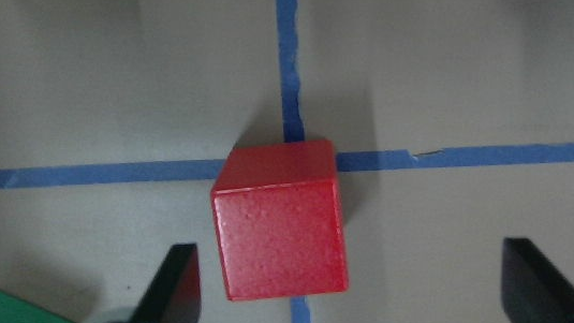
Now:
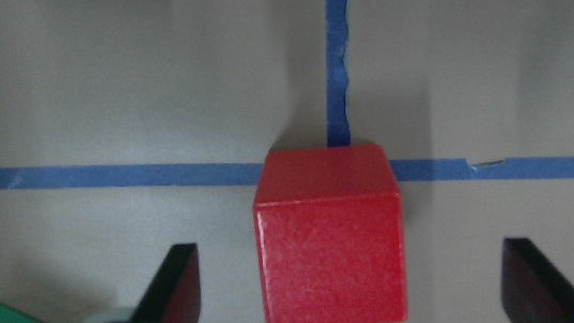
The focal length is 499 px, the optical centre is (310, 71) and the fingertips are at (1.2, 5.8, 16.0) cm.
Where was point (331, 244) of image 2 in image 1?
[278, 224]
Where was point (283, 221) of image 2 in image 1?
[236, 206]
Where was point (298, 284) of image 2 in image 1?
[252, 261]
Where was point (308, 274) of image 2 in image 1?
[260, 251]
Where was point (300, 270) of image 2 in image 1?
[253, 249]
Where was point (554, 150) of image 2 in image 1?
[486, 140]
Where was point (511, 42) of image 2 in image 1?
[441, 45]
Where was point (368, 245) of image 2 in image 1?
[310, 224]
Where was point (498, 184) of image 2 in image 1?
[437, 171]
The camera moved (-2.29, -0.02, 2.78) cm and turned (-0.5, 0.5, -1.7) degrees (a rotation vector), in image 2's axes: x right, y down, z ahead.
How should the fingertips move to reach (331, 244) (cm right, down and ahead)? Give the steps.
Same point in image 1: (278, 224)
Lens distortion: small
Corrected for the turn = (278, 224) rotated by (0.5, -0.5, 1.7) degrees = (269, 218)
Disparity in x = 269 - 331 = -62 px
Pixels from centre = 269 - 310 = -41 px
Depth = (focal length * move right - pixels from centre * move ahead) / disparity = (499 * (-2.29) - (-41) * 2.78) / (-62) = (-1142.71 - (-113.98)) / (-62) = -1028.73 / (-62) = 16.6 cm
Right of the camera = (x - centre x) * depth / focal length = (331 - 310) * 16.6 / 499 = 0.7 cm
Down from the camera = (y - centre y) * depth / focal length = (244 - 71) * 16.6 / 499 = 5.8 cm
Offset = (right, down, depth) - fingertips = (0.7, 5.8, 16.6) - (1.2, 5.8, 16.0) = (-0.5, 0.0, 0.6) cm
Between the fingers? maybe
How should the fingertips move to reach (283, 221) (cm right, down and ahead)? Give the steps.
Same point in image 1: (236, 206)
Lens distortion: small
Corrected for the turn = (236, 206) rotated by (0.5, -0.5, 1.7) degrees = (228, 199)
Disparity in x = 228 - 283 = -55 px
Pixels from centre = 228 - 310 = -82 px
Depth = (focal length * move right - pixels from centre * move ahead) / disparity = (499 * (-2.29) - (-82) * 2.78) / (-55) = (-1142.71 - (-227.96)) / (-55) = -914.75 / (-55) = 16.6 cm
Right of the camera = (x - centre x) * depth / focal length = (283 - 310) * 16.6 / 499 = -0.9 cm
Down from the camera = (y - centre y) * depth / focal length = (221 - 71) * 16.6 / 499 = 5.0 cm
Offset = (right, down, depth) - fingertips = (-0.9, 5.0, 16.6) - (1.2, 5.8, 16.0) = (-2.1, -0.8, 0.6) cm
Between the fingers? maybe
